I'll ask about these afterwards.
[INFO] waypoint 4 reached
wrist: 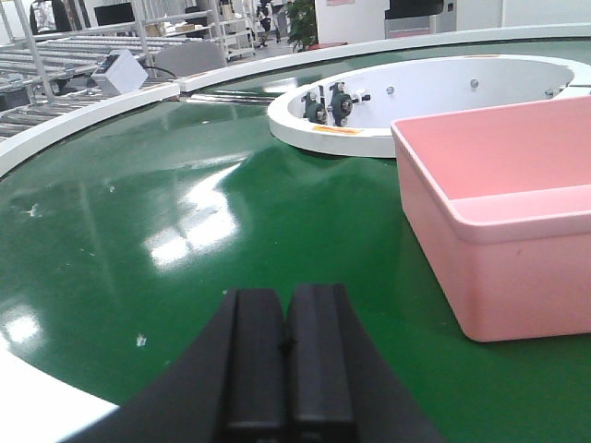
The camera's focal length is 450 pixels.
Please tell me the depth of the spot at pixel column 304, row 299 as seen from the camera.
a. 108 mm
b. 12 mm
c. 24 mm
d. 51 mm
a.
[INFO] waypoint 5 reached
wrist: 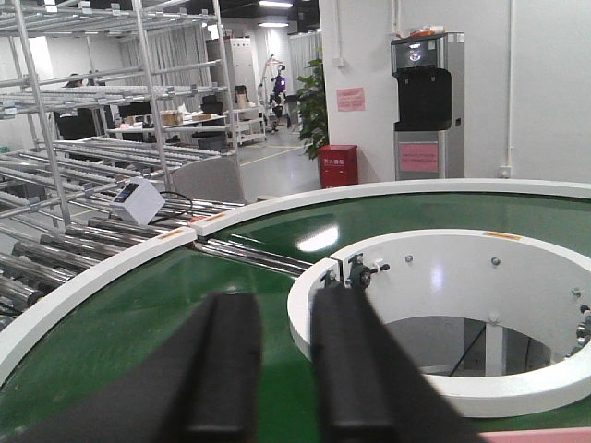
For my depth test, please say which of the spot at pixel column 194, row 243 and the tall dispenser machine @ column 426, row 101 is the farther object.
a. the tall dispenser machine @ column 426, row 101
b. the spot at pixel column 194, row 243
a.
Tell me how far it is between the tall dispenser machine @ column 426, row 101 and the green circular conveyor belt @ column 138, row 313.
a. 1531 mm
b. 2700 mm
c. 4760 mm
b.
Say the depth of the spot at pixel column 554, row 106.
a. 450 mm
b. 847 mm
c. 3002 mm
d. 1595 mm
c.
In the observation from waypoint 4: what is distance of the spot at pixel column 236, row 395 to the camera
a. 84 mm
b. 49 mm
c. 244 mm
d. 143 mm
a.
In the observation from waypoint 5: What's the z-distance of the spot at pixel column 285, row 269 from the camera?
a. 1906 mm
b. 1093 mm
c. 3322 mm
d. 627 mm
b.
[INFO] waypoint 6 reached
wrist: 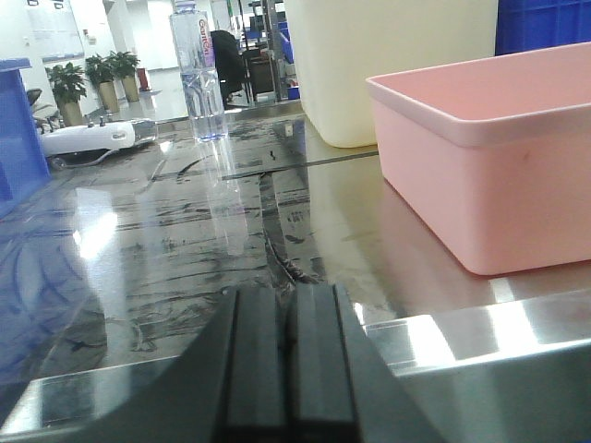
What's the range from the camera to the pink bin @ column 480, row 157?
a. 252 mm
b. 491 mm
a.
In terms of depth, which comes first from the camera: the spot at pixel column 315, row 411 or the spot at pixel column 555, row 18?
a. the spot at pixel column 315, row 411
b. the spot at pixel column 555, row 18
a.
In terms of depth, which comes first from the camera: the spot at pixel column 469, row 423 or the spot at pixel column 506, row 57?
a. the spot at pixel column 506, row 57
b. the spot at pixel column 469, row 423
b.
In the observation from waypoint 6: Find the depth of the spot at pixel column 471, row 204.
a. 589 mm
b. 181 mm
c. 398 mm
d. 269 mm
d.
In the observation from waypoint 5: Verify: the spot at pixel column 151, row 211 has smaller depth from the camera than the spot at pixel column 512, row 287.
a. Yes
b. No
b.
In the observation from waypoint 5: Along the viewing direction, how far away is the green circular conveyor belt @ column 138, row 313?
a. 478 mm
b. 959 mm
b.
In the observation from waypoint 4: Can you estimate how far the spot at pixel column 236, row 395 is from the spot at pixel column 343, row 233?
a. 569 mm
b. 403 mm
b.
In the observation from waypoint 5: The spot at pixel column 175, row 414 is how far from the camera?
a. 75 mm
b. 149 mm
a.
